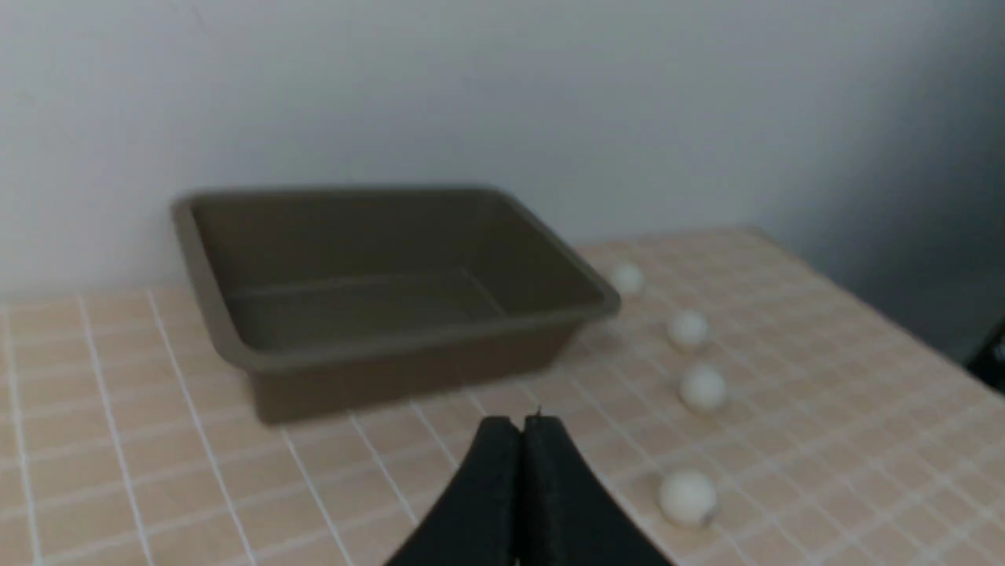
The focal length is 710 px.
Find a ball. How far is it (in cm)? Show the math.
Pixel: (688, 498)
Edges: (659, 498), (717, 498)
Apparent size = 717 - 659 = 58 px
Actual size ≈ 4.0 cm
Distance from the camera = focal length × actual size / apparent size = 710 × 4.0 / 58 = 49.0 cm
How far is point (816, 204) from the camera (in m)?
1.04
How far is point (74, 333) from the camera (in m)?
0.52
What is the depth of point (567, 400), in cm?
58.4
